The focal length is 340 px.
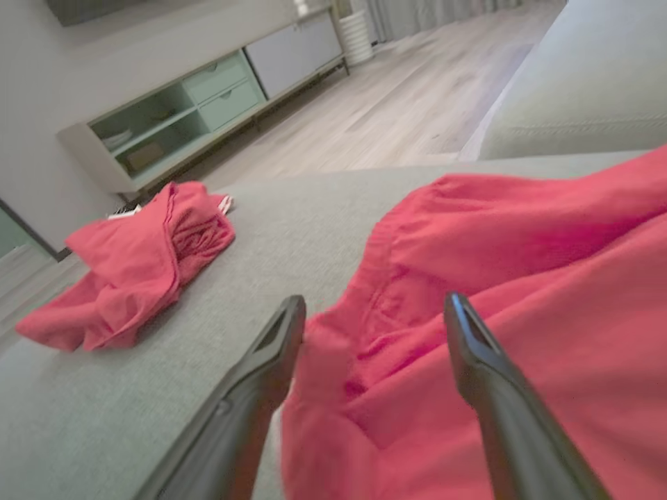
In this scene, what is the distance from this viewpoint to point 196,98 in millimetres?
2003

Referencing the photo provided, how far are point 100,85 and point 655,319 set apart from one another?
2.47 m

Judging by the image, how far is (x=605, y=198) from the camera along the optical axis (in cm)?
12.6

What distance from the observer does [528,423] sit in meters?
0.06

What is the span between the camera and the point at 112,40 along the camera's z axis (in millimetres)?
1994

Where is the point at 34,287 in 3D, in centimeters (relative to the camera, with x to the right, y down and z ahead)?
(-147.0, 18.6, 178.2)

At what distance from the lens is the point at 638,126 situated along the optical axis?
1.123ft

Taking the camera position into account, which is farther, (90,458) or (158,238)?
(158,238)

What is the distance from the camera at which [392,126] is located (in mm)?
1607

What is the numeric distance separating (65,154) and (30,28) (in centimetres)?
57.8

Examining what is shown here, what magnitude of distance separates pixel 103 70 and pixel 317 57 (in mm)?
1355

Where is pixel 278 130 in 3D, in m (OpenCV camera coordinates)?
(-0.347, -0.762, 2.306)

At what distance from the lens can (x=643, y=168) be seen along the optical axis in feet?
0.45

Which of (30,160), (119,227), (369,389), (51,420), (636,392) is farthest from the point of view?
(30,160)

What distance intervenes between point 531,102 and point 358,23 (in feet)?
9.85

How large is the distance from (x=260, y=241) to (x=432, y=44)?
2999 mm

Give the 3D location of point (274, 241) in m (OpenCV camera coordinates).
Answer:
(-0.054, -0.008, 0.326)

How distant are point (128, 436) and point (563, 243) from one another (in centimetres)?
26.5

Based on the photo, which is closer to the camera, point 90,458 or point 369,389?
point 369,389

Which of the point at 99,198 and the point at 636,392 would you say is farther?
the point at 99,198

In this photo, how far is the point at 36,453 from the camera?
0.24 meters

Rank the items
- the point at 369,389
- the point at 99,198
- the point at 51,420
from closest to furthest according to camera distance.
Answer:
the point at 369,389, the point at 51,420, the point at 99,198

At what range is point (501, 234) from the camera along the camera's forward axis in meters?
0.14
